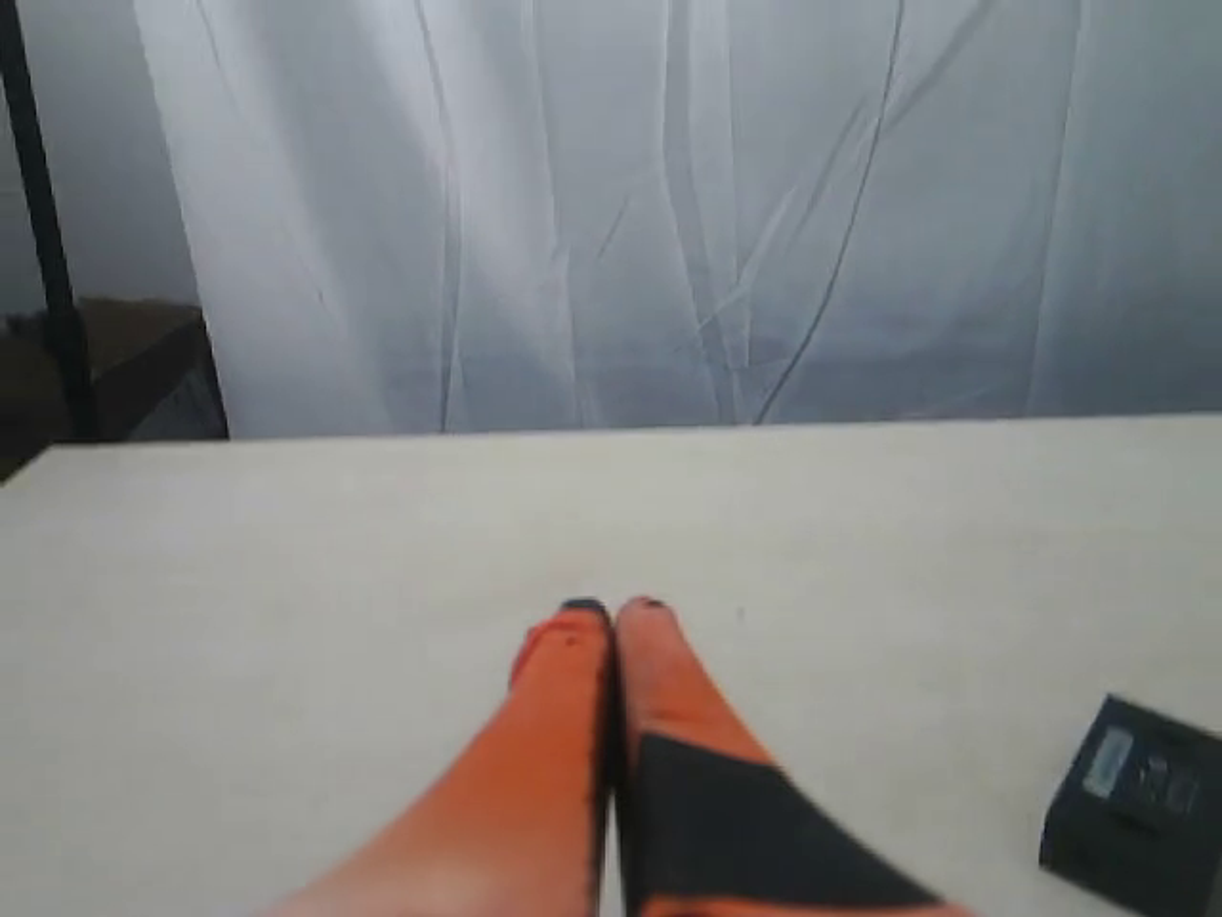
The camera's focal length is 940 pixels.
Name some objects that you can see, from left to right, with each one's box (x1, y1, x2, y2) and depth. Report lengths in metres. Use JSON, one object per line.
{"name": "black metal pole", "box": [0, 0, 99, 441], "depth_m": 0.781}
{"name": "white plastic curtain", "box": [136, 0, 1222, 436], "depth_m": 0.776}
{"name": "black box", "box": [1039, 697, 1222, 917], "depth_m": 0.338}

